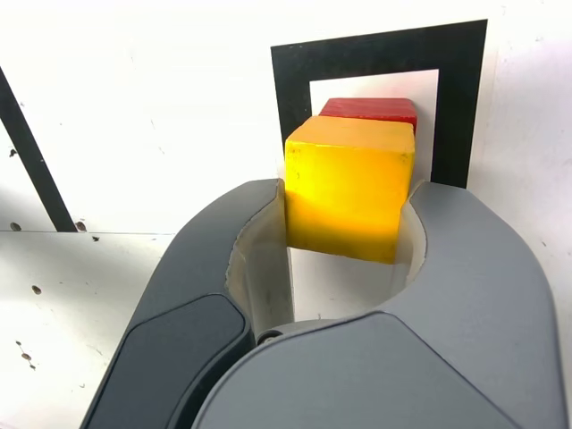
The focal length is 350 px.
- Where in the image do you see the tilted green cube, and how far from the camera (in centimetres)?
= Can't see any tilted green cube
- At which pixel can you see the yellow cube, and how far away, in centimetres?
= column 349, row 183, 11 centimeters
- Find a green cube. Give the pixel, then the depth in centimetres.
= Not visible
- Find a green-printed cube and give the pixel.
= Not in frame
- camera to pixel column 224, row 34 distance pls
Answer in centimetres. A rough figure will do. Leave out the unit.
= 17
